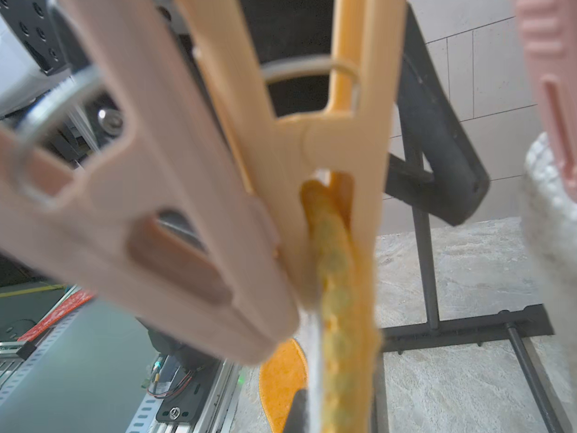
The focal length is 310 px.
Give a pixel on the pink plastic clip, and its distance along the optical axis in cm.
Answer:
[573,97], 6.4 cm

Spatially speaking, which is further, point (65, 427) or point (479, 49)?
point (65, 427)

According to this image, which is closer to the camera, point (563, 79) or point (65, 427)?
point (563, 79)

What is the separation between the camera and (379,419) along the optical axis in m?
0.376

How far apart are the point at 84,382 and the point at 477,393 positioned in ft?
2.219

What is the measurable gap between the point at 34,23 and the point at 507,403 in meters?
0.524

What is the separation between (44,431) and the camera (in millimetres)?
564

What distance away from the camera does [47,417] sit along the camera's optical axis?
1.929 ft

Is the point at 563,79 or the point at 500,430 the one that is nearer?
the point at 563,79

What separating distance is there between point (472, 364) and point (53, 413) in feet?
2.315

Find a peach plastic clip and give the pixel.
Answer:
(338, 135)

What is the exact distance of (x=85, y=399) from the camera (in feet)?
1.928

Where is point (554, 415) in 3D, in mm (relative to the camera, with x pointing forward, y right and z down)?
(303, 284, 198)

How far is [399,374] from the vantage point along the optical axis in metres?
0.409

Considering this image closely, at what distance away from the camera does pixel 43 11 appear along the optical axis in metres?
0.195

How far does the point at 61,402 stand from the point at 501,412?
0.721 m

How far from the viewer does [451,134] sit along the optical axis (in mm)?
98

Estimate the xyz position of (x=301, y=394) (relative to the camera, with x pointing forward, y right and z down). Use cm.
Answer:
(8.6, 0.4, 4.6)

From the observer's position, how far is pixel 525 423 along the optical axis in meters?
0.314
